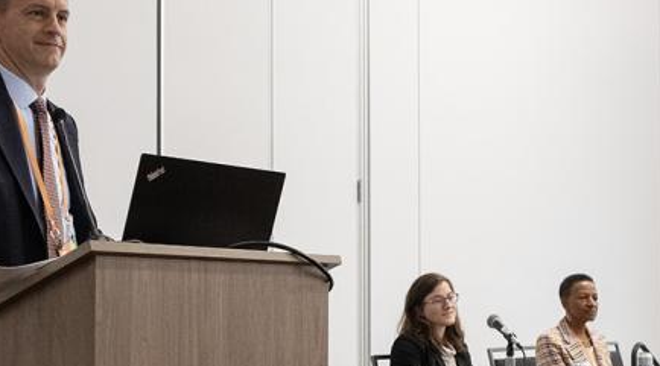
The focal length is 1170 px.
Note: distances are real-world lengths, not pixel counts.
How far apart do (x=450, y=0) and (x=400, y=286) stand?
1.47 m

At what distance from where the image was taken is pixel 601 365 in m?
4.75

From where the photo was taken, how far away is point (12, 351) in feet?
5.38

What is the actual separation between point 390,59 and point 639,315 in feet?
8.26

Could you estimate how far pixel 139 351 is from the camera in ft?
5.14

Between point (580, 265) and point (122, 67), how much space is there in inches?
124

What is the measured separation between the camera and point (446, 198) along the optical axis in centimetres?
572

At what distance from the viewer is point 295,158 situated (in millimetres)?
5072

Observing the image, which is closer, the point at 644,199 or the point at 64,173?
the point at 64,173

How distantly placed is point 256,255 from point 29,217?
1.36ft

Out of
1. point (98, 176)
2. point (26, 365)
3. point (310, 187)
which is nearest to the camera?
point (26, 365)

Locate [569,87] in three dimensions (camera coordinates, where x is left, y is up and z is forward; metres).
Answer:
(-1.36, 0.55, 6.60)

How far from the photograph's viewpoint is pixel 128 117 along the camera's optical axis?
14.6ft

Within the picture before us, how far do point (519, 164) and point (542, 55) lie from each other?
26.1 inches

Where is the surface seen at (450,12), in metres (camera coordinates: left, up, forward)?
(-0.60, 0.85, 5.87)

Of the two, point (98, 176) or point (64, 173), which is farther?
point (98, 176)

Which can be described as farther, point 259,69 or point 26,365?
point 259,69

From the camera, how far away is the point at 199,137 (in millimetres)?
4683

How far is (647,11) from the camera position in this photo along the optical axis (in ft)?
23.7

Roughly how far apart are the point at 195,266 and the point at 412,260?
12.9 feet

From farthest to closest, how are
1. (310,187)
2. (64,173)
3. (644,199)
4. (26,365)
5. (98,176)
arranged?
(644,199), (310,187), (98,176), (64,173), (26,365)

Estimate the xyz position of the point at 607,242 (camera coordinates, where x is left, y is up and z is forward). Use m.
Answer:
(-1.62, -0.34, 6.75)

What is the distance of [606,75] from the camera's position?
271 inches
